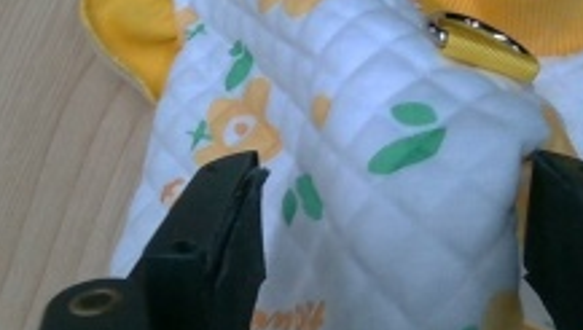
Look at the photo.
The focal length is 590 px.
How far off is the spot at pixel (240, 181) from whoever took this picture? 0.093 metres, roughly.
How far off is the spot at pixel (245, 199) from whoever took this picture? 0.090 metres, roughly.
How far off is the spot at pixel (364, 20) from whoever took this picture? 0.111 metres, roughly.
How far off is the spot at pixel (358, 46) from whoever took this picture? 0.113 metres, roughly.
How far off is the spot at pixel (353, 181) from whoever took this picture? 0.101 metres, roughly.
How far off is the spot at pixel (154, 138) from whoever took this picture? 0.164 metres, roughly.
